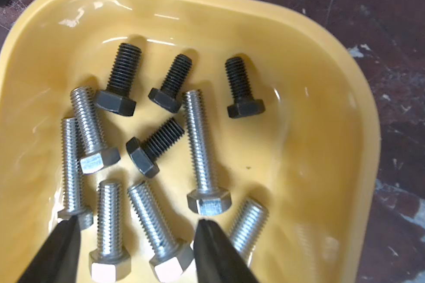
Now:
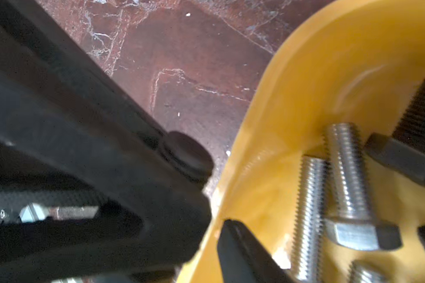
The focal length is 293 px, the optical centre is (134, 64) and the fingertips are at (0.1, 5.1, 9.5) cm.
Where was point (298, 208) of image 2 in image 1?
[63, 160]
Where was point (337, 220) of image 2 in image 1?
[84, 156]
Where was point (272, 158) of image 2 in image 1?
[41, 126]
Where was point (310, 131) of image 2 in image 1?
[63, 98]
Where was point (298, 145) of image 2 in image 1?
[57, 112]
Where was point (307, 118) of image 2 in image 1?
[57, 89]
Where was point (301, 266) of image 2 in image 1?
[70, 201]
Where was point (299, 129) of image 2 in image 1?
[54, 98]
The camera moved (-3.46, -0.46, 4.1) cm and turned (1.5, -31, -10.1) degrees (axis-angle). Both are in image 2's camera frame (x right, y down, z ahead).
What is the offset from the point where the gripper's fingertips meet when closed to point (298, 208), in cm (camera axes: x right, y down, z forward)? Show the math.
Match in image 1: (63, 160)
Lens distortion: small
Corrected for the turn = (63, 160) rotated by (-1.5, 31, 10.1) degrees = (208, 169)
Disparity in x = 208 - 298 = -90 px
Pixels from centre = 208 - 134 = 74 px
Depth = (focal length × move right - pixels from centre × move ahead) / disparity = (293 × (-3.46) - 74 × 4.1) / (-90) = (-1013.78 - 303.4) / (-90) = -1317.18 / (-90) = 14.6 cm
Right of the camera ≈ 8.2 cm
Down from the camera ≈ 6.7 cm
Offset = (right, down, depth) - fingertips = (8.2, 6.7, 14.6) - (0.1, 5.1, 9.5) = (8.1, 1.6, 5.1) cm
Between the fingers? no
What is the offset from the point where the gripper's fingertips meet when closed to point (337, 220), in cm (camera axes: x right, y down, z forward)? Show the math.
Match in image 1: (84, 156)
Lens distortion: small
Corrected for the turn = (84, 156) rotated by (-1.5, 31, 10.1) degrees = (230, 173)
Disparity in x = 230 - 337 = -107 px
Pixels from centre = 230 - 134 = 96 px
Depth = (focal length × move right - pixels from centre × move ahead) / disparity = (293 × (-3.46) - 96 × 4.1) / (-107) = (-1013.78 - 393.6) / (-107) = -1407.38 / (-107) = 13.2 cm
Right of the camera ≈ 9.2 cm
Down from the camera ≈ 6.5 cm
Offset = (right, down, depth) - fingertips = (9.2, 6.5, 13.2) - (0.1, 5.1, 9.5) = (9.1, 1.4, 3.7) cm
Between the fingers? no
